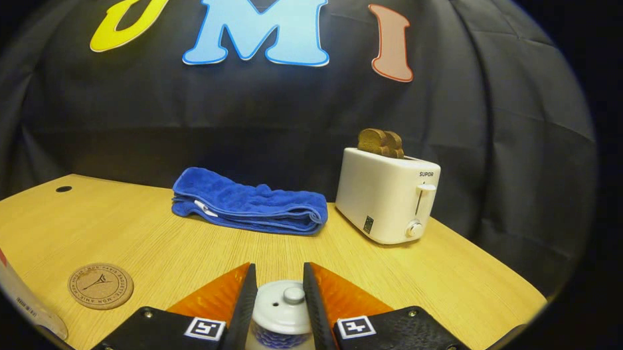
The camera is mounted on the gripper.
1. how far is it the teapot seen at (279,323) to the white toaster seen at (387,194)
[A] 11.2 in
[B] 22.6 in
A
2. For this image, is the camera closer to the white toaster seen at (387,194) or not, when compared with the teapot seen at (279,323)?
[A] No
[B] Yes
A
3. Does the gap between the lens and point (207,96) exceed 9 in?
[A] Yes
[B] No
A
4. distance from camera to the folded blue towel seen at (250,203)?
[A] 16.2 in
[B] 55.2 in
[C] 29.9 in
A
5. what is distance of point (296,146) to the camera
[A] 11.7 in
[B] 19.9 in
B
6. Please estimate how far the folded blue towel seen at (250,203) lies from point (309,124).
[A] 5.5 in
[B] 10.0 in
B
